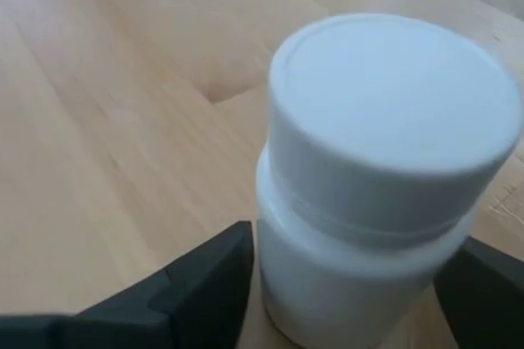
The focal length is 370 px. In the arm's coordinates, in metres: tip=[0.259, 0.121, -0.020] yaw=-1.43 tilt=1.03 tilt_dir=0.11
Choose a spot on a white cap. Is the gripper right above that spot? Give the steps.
White cap: pixel (397, 118)
Where the gripper would land: (344, 248)
Gap right in the picture ~ -0.003 m
Gap up in the picture ~ -0.014 m, ignoring height (the point only appears above the landing spot because of the viewpoint)
Picture right, in the arm's axes = (cos(yaw), sin(yaw)) = (cos(-1.43), sin(-1.43)) = (0.140, -0.990)
Picture up, in the arm's axes = (-sin(yaw), cos(yaw)) = (0.990, 0.140)
Move = gap right * picture right + gap up * picture up = -0.003 * (0.140, -0.990) + (-0.014) * (0.990, 0.140) = (-0.014, 0.001) m
Target = tip + move = (0.259, 0.121) + (-0.014, 0.001) = (0.245, 0.122) m
Distance to move = sqrt((-0.014)**2 + 0.001**2) = 0.014 m
Lined up (within 0.02 m)? 0.014 < 0.02, so yes
